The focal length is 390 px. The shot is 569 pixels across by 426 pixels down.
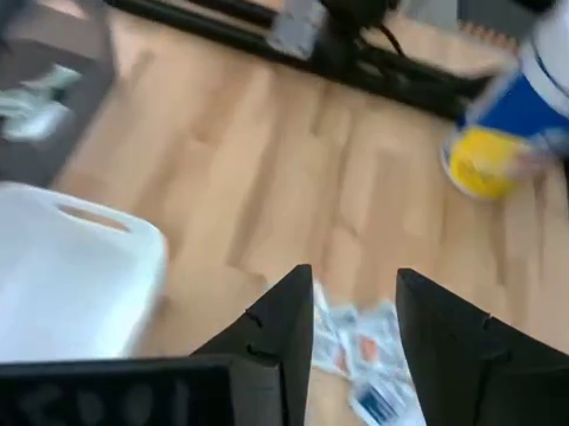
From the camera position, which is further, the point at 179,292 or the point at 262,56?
the point at 262,56

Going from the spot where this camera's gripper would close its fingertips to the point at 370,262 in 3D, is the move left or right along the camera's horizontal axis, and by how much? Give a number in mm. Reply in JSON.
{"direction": "right", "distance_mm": 71}

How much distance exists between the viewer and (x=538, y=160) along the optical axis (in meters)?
0.37

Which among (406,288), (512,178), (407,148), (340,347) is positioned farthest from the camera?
(407,148)

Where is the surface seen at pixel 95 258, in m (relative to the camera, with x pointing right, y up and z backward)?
(-0.169, -0.041, -0.363)

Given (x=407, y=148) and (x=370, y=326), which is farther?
(x=407, y=148)

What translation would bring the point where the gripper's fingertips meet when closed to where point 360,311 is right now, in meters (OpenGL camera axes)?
(0.056, -0.079, -0.271)

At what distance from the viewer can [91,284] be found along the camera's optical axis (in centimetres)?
35.7

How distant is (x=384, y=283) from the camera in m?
0.40

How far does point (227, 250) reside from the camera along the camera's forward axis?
1.274 ft

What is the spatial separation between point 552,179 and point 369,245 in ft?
0.98

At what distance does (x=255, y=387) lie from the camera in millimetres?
47

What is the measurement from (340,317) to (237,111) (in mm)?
263

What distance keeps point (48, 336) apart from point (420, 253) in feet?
1.18

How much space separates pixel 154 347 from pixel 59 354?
0.238 feet

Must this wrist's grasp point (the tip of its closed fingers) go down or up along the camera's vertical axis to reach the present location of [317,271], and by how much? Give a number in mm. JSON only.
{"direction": "down", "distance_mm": 40}

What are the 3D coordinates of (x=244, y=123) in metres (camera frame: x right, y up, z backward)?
(-0.045, 0.104, -0.455)

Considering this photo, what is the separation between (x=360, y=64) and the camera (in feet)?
1.64

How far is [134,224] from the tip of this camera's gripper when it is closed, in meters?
0.24

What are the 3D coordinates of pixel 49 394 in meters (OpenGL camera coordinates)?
(-0.022, -0.017, -0.038)

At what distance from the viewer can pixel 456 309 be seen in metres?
0.07

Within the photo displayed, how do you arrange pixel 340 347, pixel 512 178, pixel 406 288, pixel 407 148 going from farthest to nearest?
pixel 407 148, pixel 512 178, pixel 340 347, pixel 406 288

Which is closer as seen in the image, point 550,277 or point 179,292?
point 179,292

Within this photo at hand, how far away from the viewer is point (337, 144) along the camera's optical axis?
46.2 cm

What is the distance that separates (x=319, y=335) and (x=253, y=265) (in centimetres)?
9.4

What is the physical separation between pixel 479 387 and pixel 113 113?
1.495 ft

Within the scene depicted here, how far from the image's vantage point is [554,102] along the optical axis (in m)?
0.31
